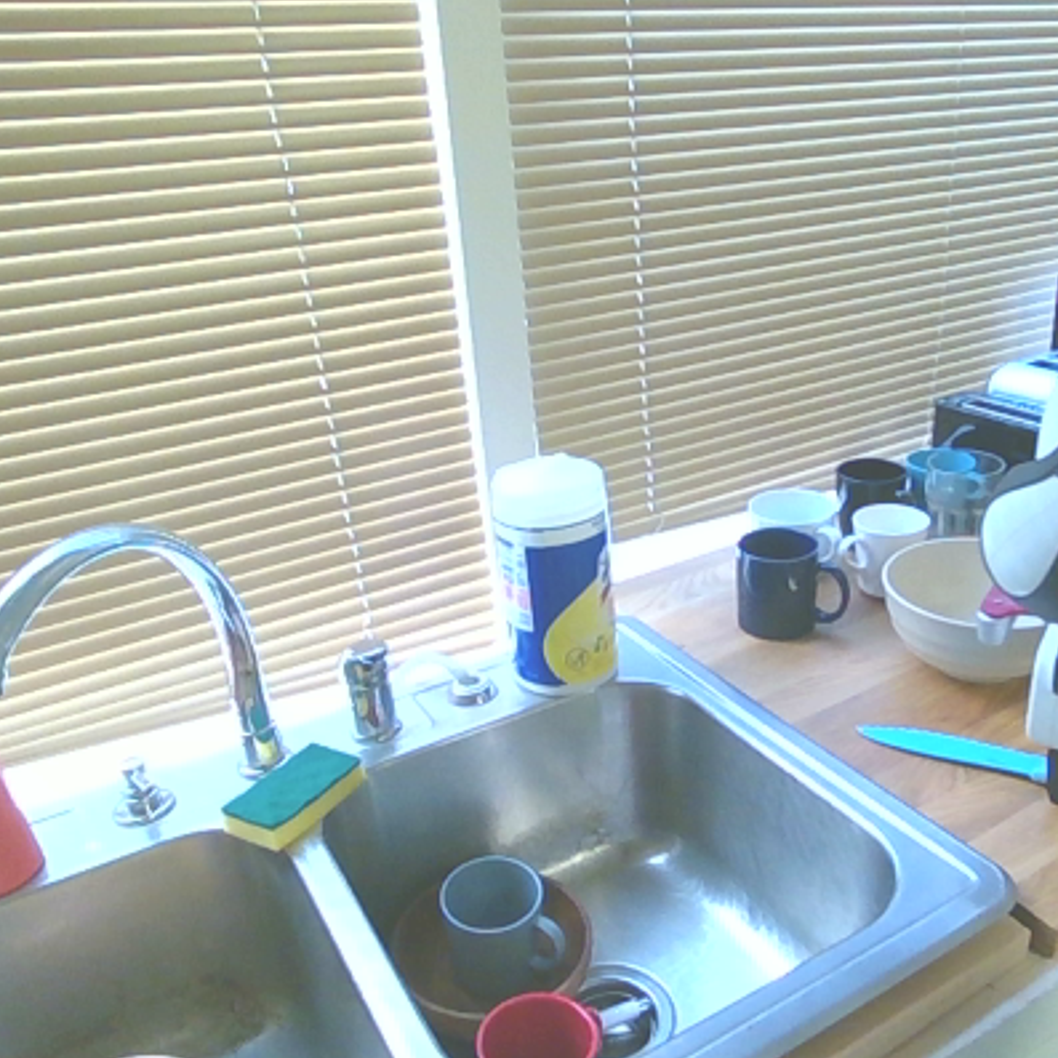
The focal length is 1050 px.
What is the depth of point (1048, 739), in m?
0.737
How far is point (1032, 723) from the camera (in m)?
0.739
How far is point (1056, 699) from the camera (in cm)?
72.4
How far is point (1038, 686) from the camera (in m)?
0.730
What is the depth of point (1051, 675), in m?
0.715
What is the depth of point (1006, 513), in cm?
63.8
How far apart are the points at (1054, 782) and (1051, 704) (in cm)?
12.2
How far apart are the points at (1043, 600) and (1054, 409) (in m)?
0.160
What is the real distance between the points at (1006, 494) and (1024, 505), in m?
0.020
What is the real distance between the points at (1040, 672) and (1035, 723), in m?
0.039
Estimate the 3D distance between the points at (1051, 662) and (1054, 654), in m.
0.016
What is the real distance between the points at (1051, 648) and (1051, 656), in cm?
0.6
